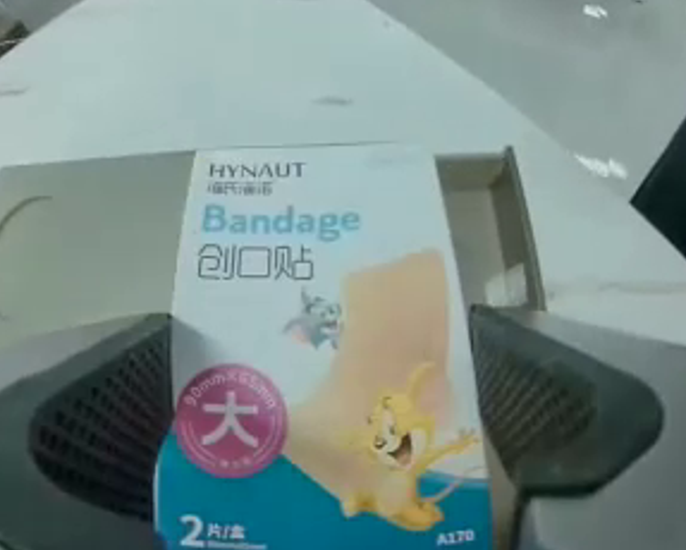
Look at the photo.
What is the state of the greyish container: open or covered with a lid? Open
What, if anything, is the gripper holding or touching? The gripper is holding a white and blue bandage package between its two dark fingers.
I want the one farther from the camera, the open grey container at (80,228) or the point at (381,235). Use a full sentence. For the open grey container at (80,228) versus the point at (381,235), the deeper object is the open grey container at (80,228).
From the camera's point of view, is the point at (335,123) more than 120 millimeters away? yes
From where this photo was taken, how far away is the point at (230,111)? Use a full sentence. The camera sees the point at (230,111) at a depth of 250 millimeters.
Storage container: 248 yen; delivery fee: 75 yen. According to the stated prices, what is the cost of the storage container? 248 yen
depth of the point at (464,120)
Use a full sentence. Relative to the camera, the point at (464,120) sits at a depth of 229 millimeters.
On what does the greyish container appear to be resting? On a white, marbled surface
